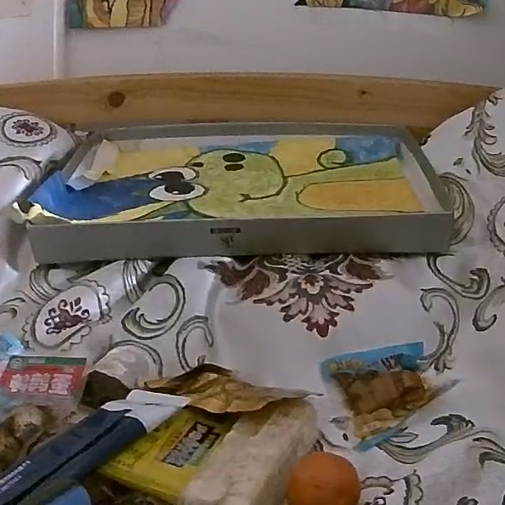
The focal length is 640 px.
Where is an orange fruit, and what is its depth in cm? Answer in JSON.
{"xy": [324, 489], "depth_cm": 29.4}
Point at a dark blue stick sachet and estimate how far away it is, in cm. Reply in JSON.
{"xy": [52, 457], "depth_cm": 30.1}
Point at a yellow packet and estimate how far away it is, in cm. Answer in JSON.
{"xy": [175, 449], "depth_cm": 33.9}
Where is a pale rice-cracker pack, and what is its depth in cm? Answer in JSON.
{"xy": [252, 470], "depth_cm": 29.4}
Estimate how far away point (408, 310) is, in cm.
46.1
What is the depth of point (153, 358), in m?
0.425
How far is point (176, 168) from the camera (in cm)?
66.0
